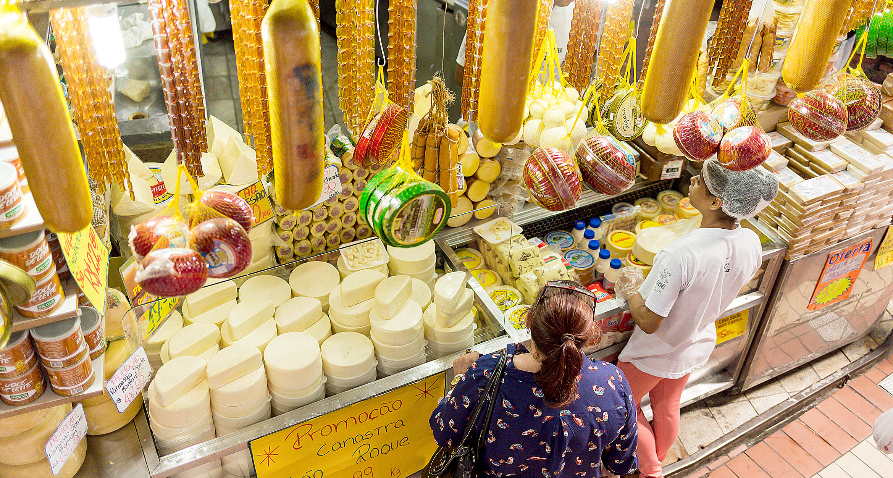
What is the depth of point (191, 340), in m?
2.102
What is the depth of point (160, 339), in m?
2.076
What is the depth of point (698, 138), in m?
1.887
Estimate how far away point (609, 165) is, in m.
1.781
